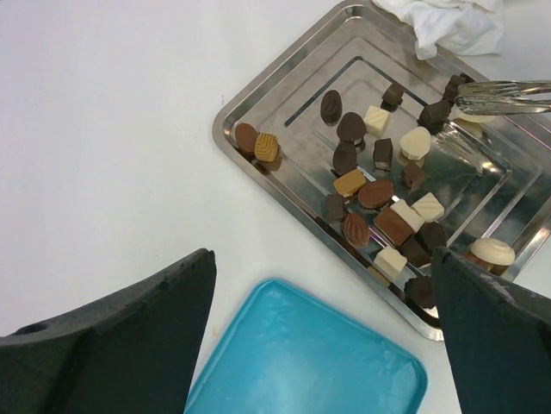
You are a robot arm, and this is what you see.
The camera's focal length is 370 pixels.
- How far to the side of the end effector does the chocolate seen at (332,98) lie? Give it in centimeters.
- right 1.0 cm
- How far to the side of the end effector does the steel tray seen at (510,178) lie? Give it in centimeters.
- right 19.4 cm
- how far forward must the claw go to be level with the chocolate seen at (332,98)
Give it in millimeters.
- about 277 mm
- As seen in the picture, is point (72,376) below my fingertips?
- yes
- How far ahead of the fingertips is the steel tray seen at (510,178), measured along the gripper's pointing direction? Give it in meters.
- about 0.187 m
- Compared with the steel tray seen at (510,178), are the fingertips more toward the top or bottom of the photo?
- bottom
